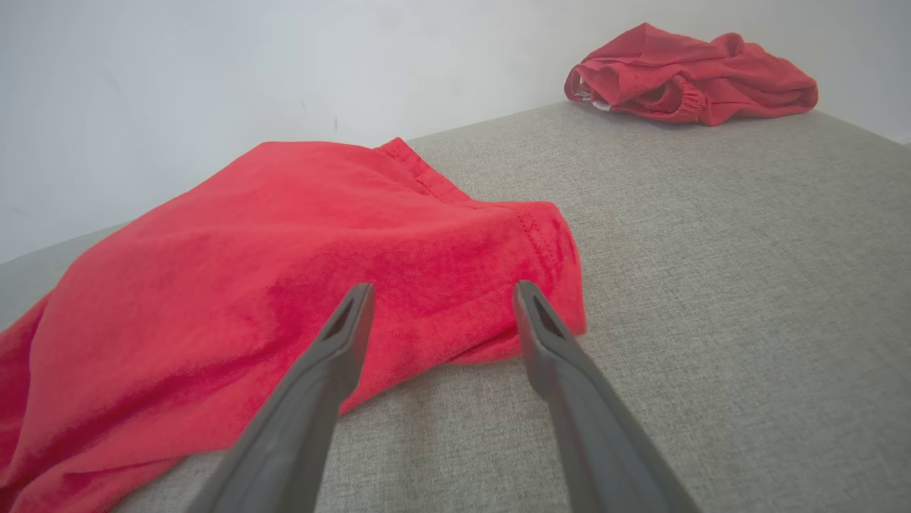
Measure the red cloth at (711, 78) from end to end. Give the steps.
Physical size: about 18.6 cm
Edges: (579, 64), (816, 90)
Apparent size = sqrt((816 - 579)^2 + (90 - 64)^2) = 238 px
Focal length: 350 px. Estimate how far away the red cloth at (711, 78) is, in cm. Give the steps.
Depth = focal length * physical size / apparent size = 350 * 18.6 / 238 = 27.4 cm
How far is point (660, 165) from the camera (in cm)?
23.2
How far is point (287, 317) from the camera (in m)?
0.165
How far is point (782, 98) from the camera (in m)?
0.256
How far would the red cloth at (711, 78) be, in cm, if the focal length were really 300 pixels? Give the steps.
Depth = focal length * physical size / apparent size = 300 * 18.6 / 238 = 23.4 cm
